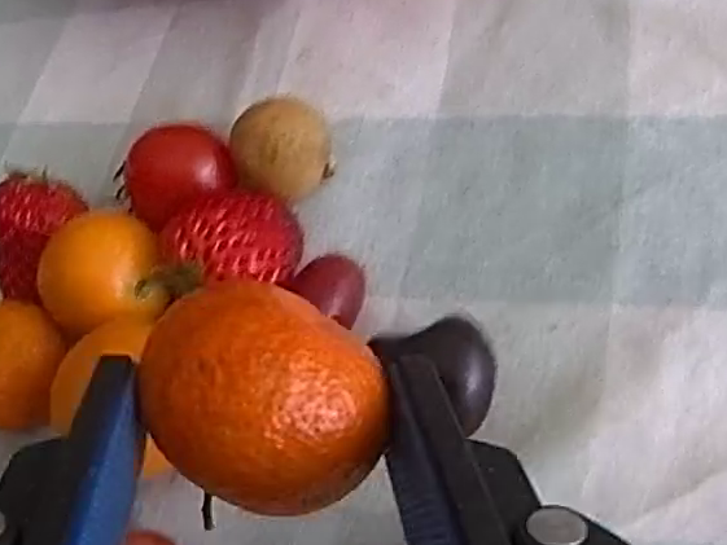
Scanning the photo from the right edge inward, does the strawberry at (23,205) show up later than the orange at (261,398)?
yes
To swap the places of the strawberry at (23,205) and the tomato at (182,163), which way in the image must the tomato at (182,163) move, left or right?
left
With y growing downward, would a filter keeping objects whose y is greater than the y of the tomato at (182,163) keep the orange at (261,398)?
yes
